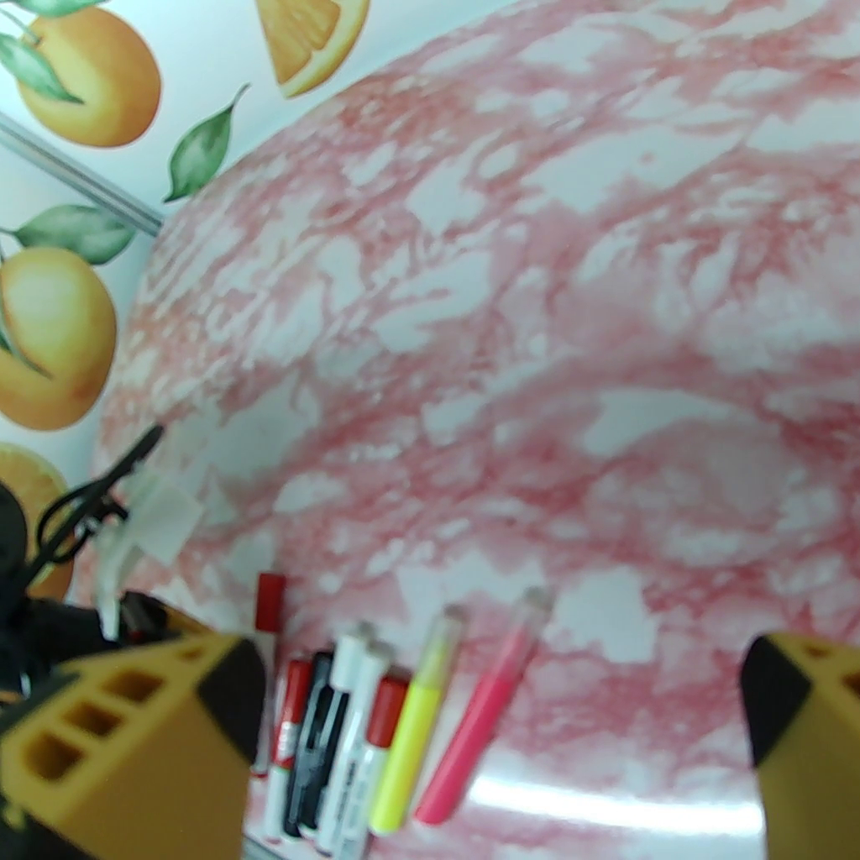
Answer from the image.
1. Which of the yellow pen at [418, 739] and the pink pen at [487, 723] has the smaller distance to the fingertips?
the pink pen
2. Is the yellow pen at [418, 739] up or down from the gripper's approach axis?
down
